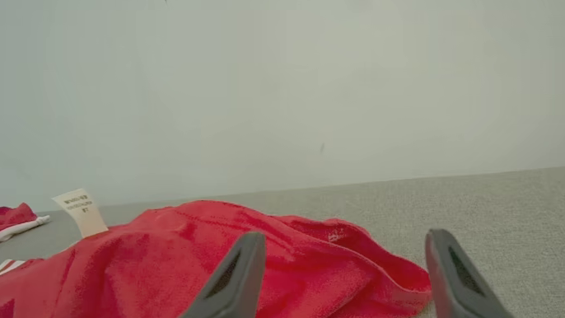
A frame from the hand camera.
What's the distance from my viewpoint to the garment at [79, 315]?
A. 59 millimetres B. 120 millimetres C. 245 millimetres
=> C
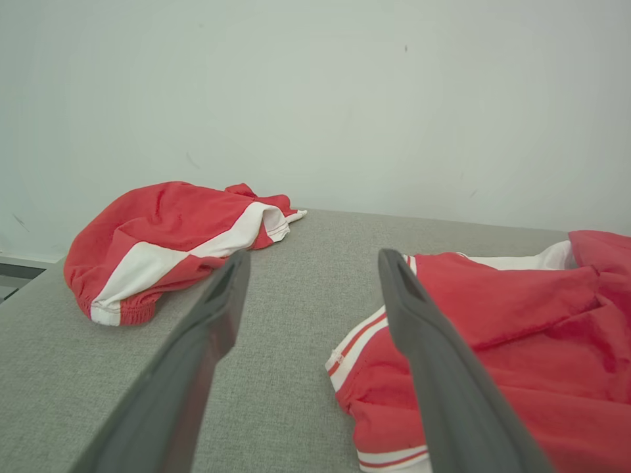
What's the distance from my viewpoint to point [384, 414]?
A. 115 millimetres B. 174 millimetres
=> B
